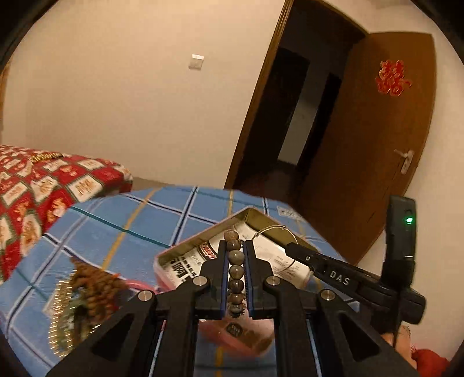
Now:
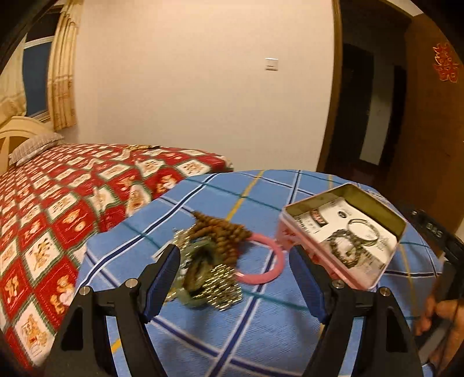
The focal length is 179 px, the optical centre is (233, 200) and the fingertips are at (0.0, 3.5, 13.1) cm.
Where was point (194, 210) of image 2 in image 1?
[73, 253]
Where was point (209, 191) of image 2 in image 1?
[91, 224]
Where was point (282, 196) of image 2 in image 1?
[169, 226]
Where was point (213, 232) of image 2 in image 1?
[87, 288]
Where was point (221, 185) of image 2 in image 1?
[103, 216]
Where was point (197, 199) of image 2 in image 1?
[79, 236]
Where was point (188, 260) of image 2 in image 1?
[68, 322]
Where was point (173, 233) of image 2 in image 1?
[58, 281]
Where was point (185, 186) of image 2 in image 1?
[69, 218]
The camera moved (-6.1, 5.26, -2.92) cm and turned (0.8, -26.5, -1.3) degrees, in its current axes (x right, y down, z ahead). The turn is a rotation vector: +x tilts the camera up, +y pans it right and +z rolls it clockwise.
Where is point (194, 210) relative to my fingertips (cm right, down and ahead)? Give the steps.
Match in image 1: (73, 253)
Lens distortion: too large to triangulate
Depth by eye ≈ 26.8 cm
Right of the camera ≈ -6.1 cm
Down from the camera ≈ 1.6 cm
From the fingertips = (right, down, depth) - fingertips = (-6.1, 1.6, 26.8) - (0.0, 3.5, 13.1) = (-6.1, -1.9, 13.7) cm
Would closing now pinch that exact spot? no
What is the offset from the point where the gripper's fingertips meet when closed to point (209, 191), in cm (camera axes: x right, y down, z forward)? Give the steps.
Match in image 1: (91, 224)
Lens distortion: too large to triangulate
Depth by eye ≈ 31.2 cm
Right of the camera = (x - centre x) × depth / focal length = (209 - 233) × 31.2 / 179 = -4.2 cm
Down from the camera = (y - centre y) × depth / focal length = (191 - 200) × 31.2 / 179 = -1.6 cm
From the fingertips = (right, down, depth) - fingertips = (-4.2, -1.6, 31.2) - (0.0, 3.5, 13.1) = (-4.2, -5.1, 18.1) cm
Would closing now pinch that exact spot? no
